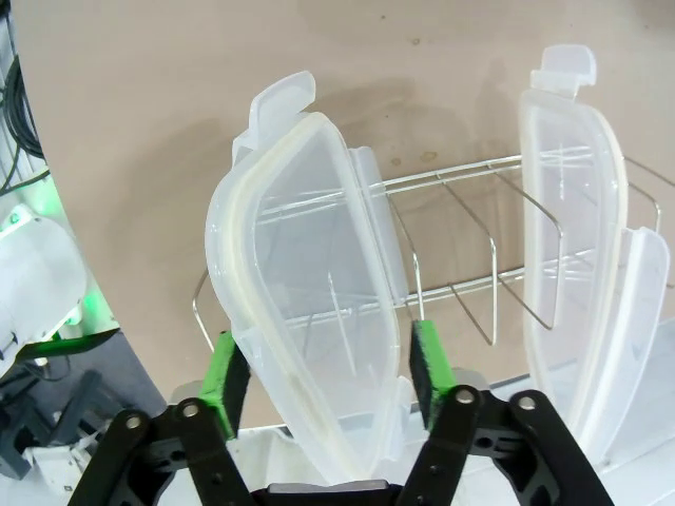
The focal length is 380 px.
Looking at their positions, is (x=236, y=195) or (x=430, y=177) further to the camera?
(x=430, y=177)

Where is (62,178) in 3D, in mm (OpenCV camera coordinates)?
(-217, -65, 244)

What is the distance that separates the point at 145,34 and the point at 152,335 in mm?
242

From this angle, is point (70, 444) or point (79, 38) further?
point (70, 444)

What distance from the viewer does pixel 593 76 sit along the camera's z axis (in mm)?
106

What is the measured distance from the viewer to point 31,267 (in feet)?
1.105

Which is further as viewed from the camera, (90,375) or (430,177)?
(90,375)

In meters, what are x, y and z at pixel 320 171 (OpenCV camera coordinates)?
(-0.008, -0.043, 0.181)

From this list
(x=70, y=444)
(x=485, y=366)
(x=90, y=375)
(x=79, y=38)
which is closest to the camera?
(x=79, y=38)

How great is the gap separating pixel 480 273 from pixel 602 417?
6.53 inches

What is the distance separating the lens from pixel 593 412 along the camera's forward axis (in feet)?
0.415

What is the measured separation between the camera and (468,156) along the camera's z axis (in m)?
0.244

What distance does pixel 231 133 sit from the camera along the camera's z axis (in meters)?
0.237

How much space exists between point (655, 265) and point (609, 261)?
0.017 metres

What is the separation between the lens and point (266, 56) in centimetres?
21.6

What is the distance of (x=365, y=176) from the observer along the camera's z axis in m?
0.244

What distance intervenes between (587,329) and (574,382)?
3.2 centimetres

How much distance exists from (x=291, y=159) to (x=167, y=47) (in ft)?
0.510

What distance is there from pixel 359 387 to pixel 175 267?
16.8 centimetres

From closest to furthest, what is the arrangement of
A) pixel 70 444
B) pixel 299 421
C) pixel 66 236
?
pixel 299 421 → pixel 66 236 → pixel 70 444

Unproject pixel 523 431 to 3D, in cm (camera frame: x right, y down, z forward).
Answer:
(4.9, 4.5, 8.6)

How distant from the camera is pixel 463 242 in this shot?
27.0 centimetres

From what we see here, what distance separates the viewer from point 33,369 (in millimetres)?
470
